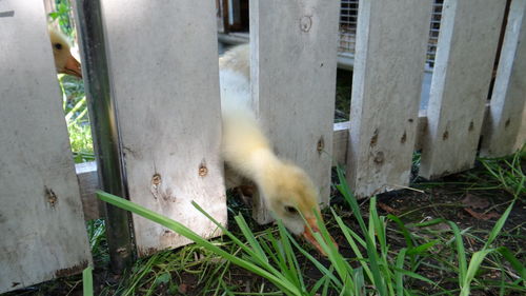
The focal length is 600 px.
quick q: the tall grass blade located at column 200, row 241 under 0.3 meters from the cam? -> No.
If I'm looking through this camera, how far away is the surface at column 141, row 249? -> The depth is 0.757 meters.
